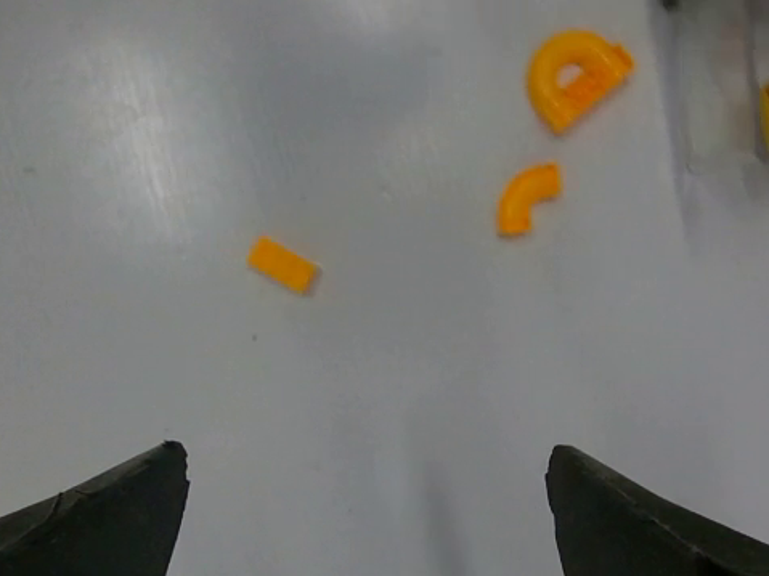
- How far are the pincers' tips from the small orange lego seen at (540, 183)? (Unit: cm) A rough figure will do. Number only.
= 22
- Quick check: fingertips to the small orange brick, along the approach axis, how far? (Unit: cm) A rough figure will do. Number only.
= 17
- Compared with the jaws, is the small orange brick on the left or the right?
= left
